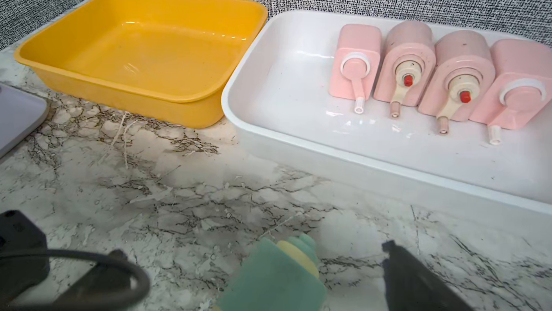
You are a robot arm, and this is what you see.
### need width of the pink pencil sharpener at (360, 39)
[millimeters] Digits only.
55

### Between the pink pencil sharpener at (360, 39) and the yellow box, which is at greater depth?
yellow box

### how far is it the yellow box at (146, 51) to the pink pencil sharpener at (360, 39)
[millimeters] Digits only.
388

